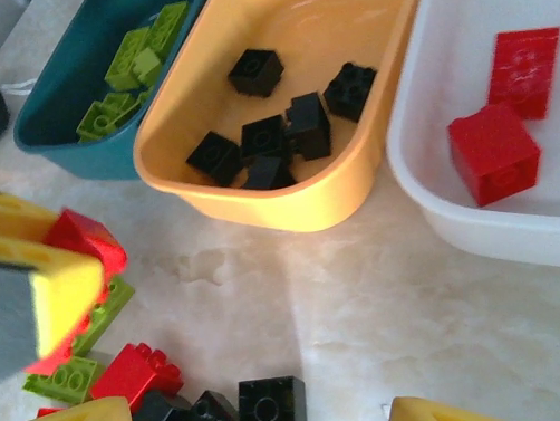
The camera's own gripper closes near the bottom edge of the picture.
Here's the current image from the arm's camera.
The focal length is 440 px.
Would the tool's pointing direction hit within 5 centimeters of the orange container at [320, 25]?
No

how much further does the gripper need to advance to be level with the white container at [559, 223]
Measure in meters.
Something like 0.084 meters.

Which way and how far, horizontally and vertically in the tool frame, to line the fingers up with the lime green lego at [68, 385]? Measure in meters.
You'd move 0.131 meters to the left and 0.140 meters down.

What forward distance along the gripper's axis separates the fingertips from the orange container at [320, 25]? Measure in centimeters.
Approximately 34.1 centimeters.

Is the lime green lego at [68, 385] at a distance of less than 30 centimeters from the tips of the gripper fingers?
Yes

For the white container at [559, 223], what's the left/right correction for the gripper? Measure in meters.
Maybe 0.114 meters to the right.

